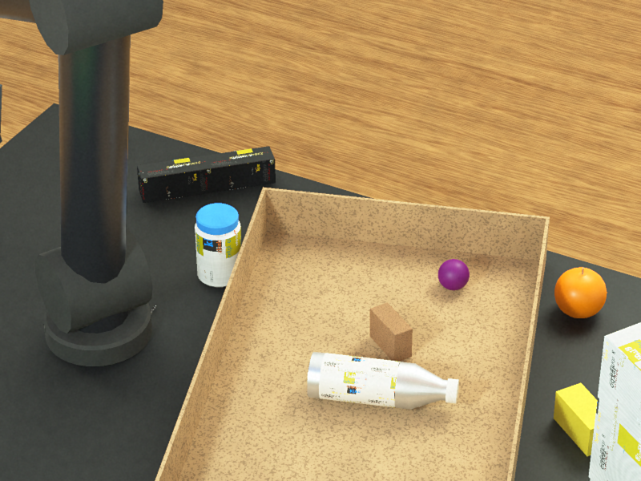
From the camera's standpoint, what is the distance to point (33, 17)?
209.6cm

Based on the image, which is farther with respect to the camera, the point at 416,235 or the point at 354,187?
the point at 354,187

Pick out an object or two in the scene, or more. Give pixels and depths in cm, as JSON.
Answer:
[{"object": "bottle", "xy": [376, 381], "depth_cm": 226.1}, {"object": "jar", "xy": [216, 243], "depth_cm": 244.4}]

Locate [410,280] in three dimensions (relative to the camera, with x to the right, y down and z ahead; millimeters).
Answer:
(123, 55, 2501)

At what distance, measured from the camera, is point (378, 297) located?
247.3cm

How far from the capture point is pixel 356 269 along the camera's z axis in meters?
2.522

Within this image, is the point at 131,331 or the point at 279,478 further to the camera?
the point at 131,331

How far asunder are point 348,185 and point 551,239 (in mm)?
483

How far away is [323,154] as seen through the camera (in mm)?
4214

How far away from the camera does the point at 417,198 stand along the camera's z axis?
4.072 m

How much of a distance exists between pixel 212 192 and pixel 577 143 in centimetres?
174.5

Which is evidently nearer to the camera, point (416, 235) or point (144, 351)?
point (144, 351)

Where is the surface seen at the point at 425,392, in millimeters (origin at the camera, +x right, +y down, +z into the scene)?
(129, 188, 2260)

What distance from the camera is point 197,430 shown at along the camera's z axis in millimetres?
2262

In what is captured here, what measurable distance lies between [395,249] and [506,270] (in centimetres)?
15.9

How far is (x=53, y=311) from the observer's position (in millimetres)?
2362

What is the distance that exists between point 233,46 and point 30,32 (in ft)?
1.723

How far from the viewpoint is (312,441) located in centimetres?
224.6
